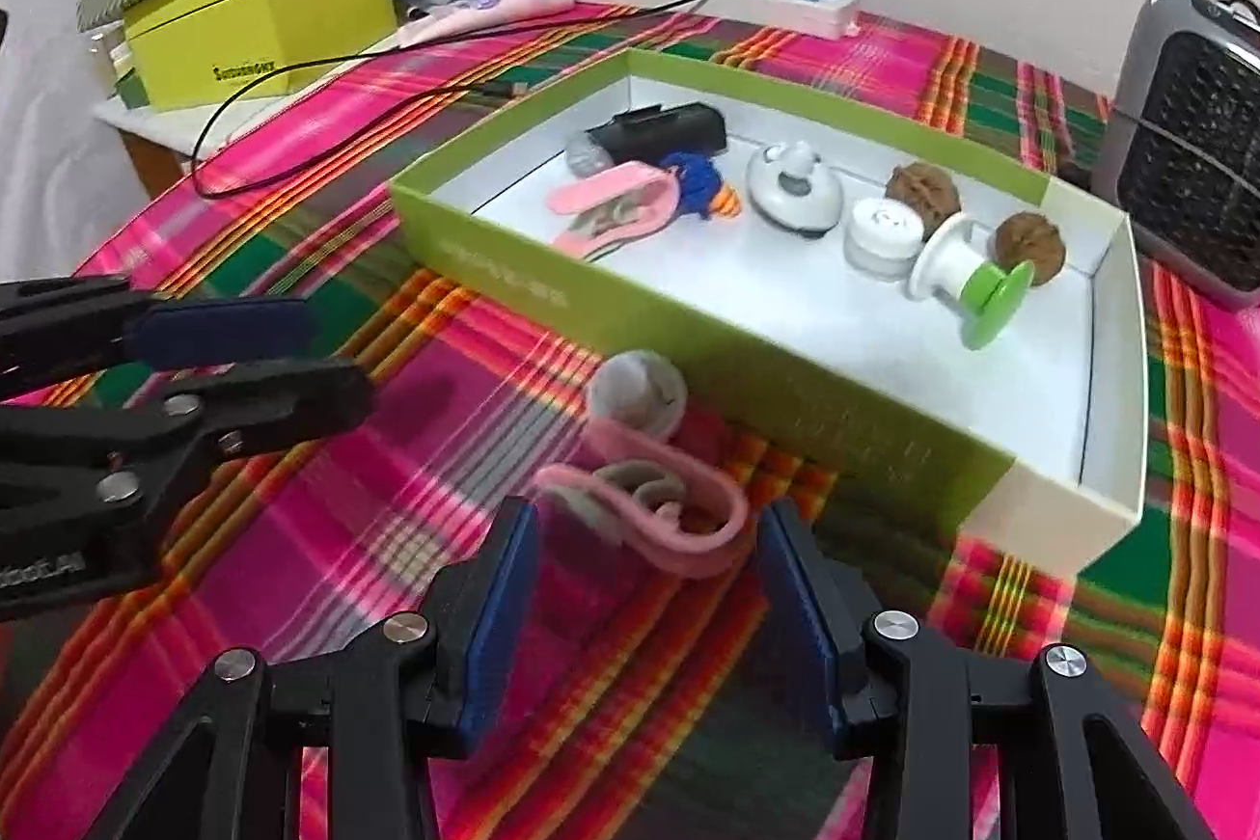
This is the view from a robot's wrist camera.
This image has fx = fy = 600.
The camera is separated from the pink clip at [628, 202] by 20.0 cm.
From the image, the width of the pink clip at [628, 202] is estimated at 2.5 cm.
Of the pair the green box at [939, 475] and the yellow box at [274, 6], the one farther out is the yellow box.
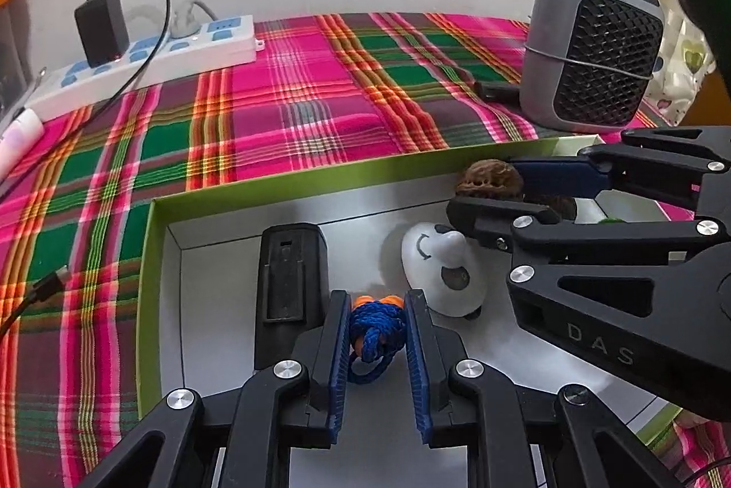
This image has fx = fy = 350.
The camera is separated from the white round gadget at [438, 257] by 13.1 cm.
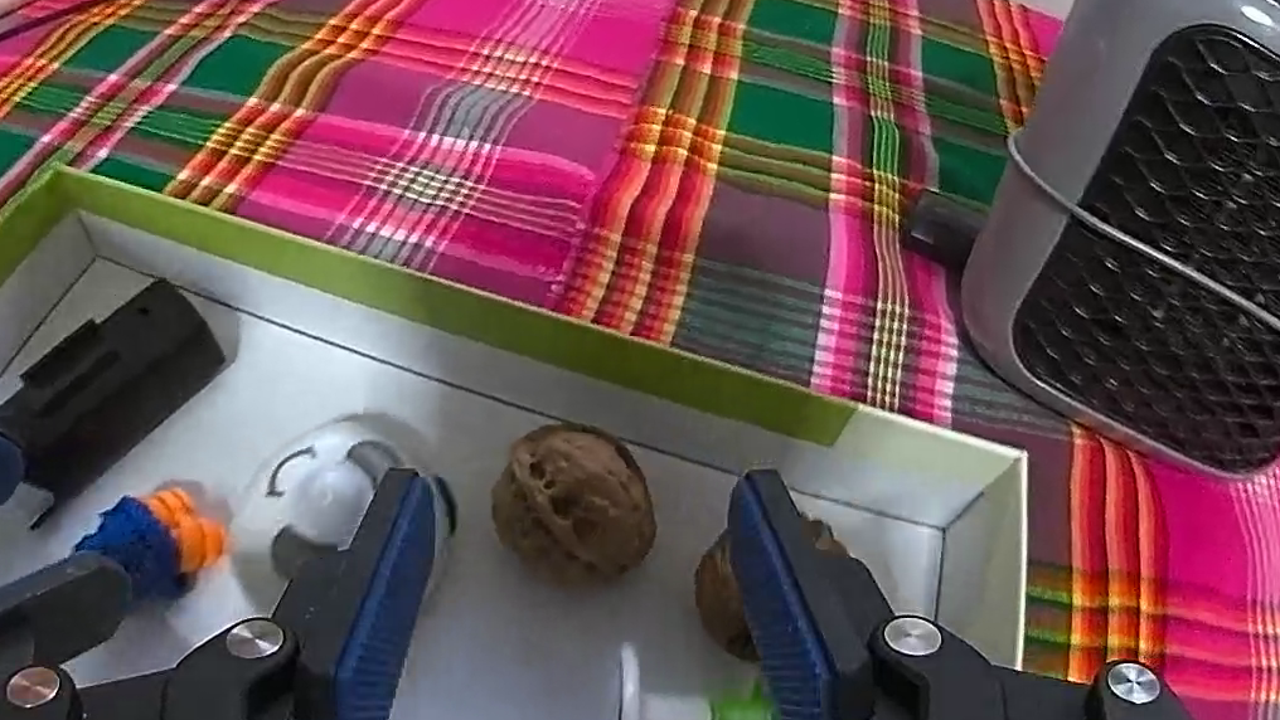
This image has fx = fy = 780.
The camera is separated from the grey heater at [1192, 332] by 13.3 cm.
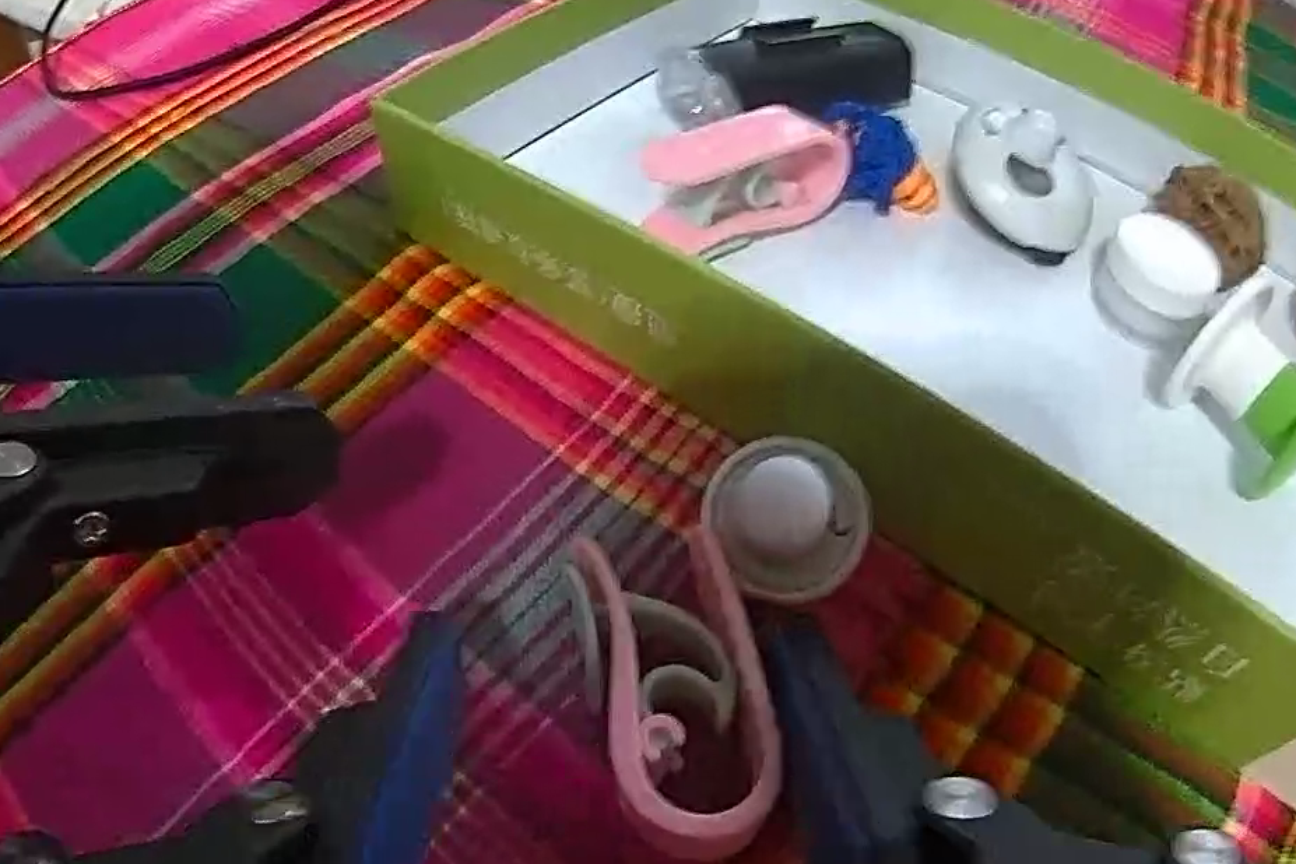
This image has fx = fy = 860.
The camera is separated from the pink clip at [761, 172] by 16.8 cm.
